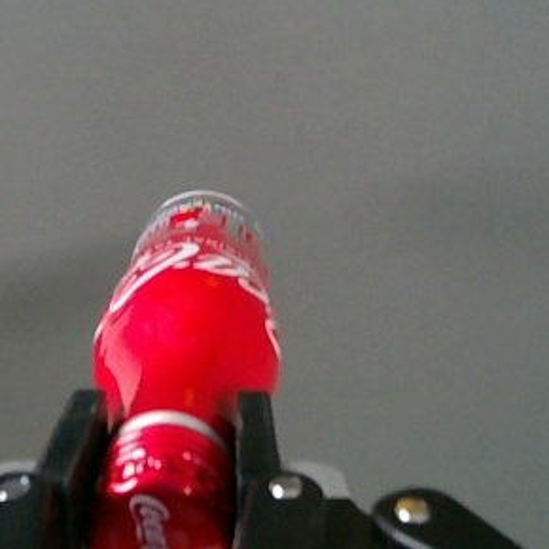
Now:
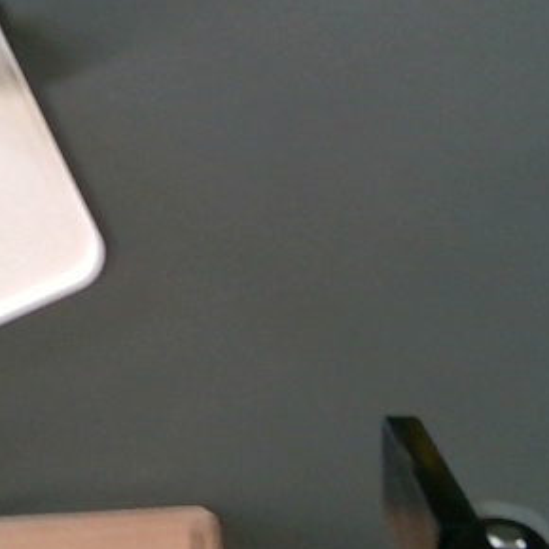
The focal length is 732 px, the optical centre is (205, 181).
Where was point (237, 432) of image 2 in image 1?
[6, 412]
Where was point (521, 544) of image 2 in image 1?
on the gripper
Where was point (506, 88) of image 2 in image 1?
[381, 78]
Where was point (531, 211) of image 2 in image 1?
[385, 225]
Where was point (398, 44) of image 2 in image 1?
[265, 1]
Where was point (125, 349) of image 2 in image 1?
out of view
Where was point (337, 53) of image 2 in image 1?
out of view
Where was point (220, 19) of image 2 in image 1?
out of view
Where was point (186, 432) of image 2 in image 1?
out of view
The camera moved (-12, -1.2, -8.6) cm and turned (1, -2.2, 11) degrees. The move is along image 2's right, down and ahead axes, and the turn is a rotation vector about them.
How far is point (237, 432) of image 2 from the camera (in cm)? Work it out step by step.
In image 1: (6, 412)
Lens distortion: small
With the camera's turn undone = (6, 412) rotated by (-1, 2.2, -11) degrees = (83, 455)
Shift in x = 83 - 237 = -154 px
Pixels from centre = 83 - 205 = -122 px
Depth = (focal length * move right - pixels from centre * move ahead) / shift = (732 * (-12) - (-122) * (-8.6)) / (-154) = (-8784 - 1049.2) / (-154) = -9833.2 / (-154) = 63.9 cm
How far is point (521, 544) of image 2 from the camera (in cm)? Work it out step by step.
In image 1: it moves with the camera, so can't triangulate
Depth: about 9.2 cm
